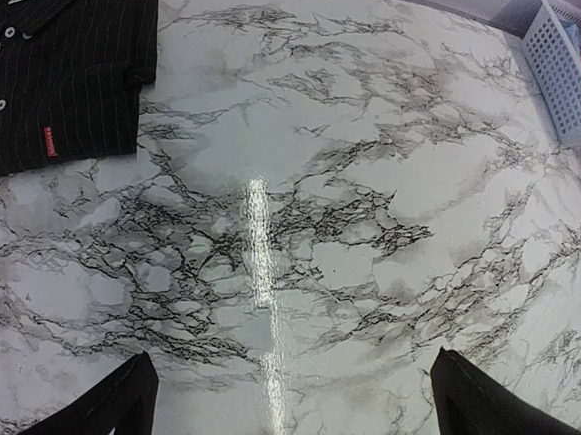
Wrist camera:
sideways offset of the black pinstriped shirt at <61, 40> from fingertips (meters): 0.22 left
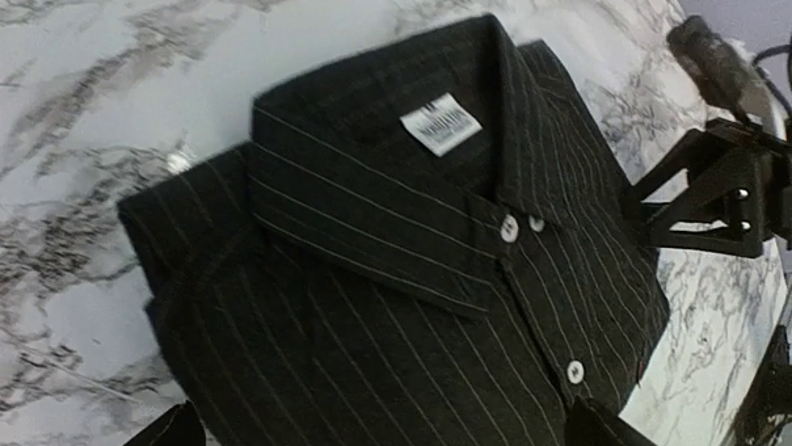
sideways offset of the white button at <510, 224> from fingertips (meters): 0.05 right
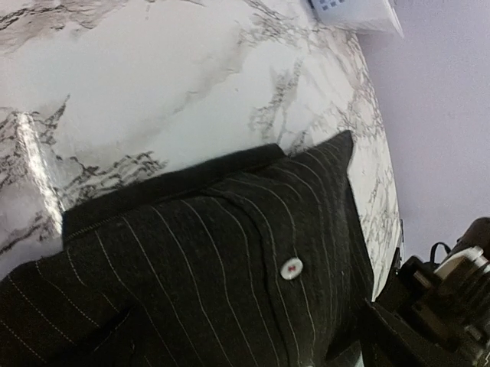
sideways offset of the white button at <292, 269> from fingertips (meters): 0.02 right
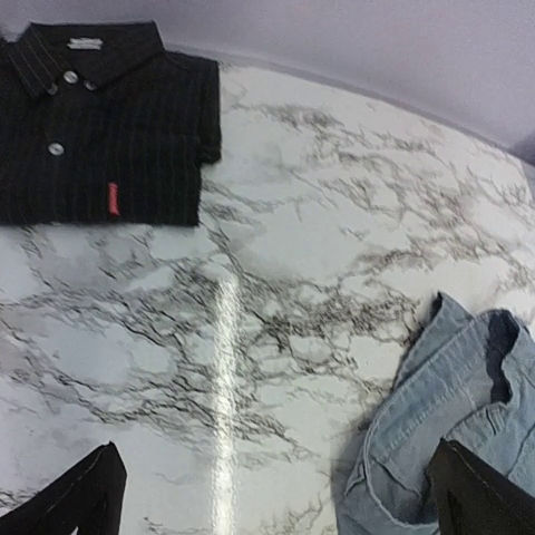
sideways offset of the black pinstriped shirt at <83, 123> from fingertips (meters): 0.17 left
